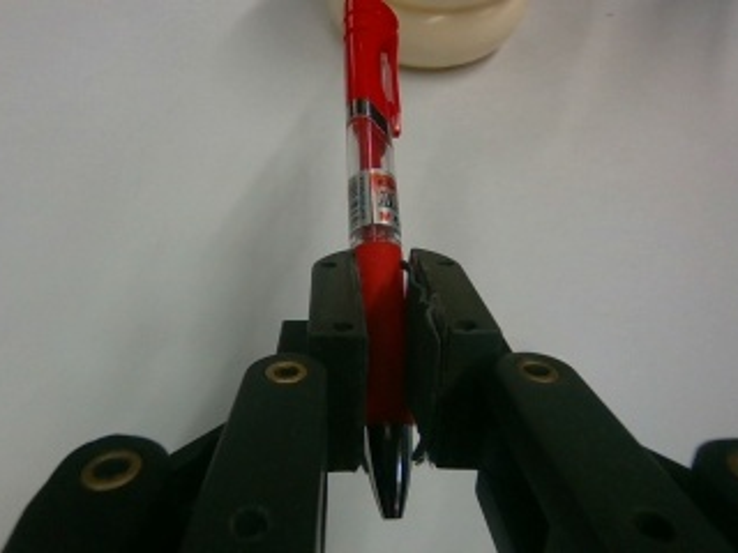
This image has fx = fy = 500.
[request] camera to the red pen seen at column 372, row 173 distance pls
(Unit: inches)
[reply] About 4.1 in
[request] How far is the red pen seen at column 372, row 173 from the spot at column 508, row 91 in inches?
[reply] About 7.3 in
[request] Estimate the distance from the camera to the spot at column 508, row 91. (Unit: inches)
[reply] About 10.1 in
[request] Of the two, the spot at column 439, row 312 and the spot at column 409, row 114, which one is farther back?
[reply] The spot at column 409, row 114
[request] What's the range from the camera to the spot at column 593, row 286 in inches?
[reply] About 8.0 in
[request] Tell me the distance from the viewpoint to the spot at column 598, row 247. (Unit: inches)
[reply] About 8.4 in
